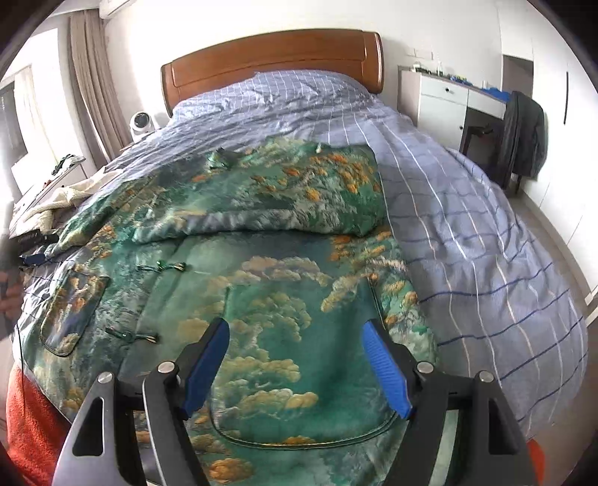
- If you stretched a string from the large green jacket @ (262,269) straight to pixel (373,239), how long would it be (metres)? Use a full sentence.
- The real-world distance between the large green jacket @ (262,269) and pixel (373,239) is approximately 0.132m.
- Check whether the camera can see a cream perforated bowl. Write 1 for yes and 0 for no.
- 0
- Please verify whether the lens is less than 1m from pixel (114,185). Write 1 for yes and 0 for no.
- 1
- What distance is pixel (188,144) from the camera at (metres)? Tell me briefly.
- The range from the camera to pixel (188,144) is 0.709m.
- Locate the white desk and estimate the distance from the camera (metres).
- (449,101), 1.052m
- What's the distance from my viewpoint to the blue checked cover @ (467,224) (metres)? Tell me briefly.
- The depth at the blue checked cover @ (467,224) is 0.268m.
